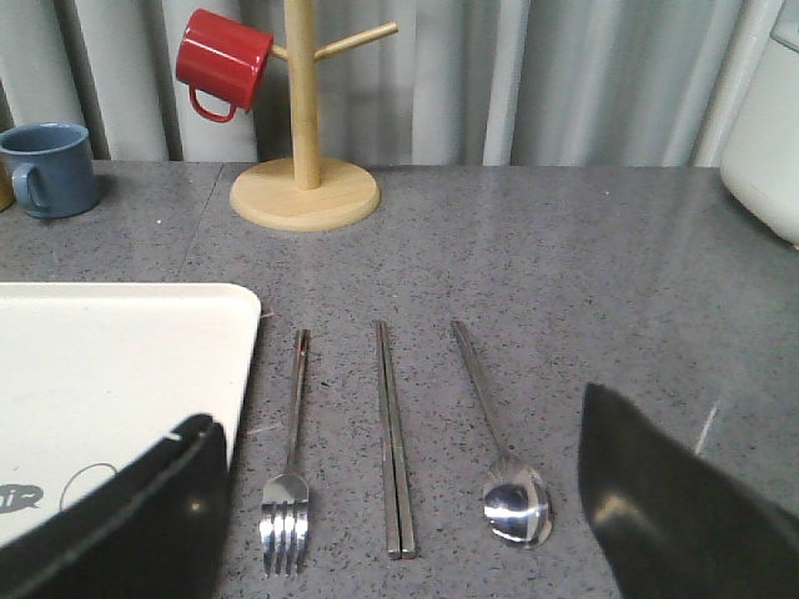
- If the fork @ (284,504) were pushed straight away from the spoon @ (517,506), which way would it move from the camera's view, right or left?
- left
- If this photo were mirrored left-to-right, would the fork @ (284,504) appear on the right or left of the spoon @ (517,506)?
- right
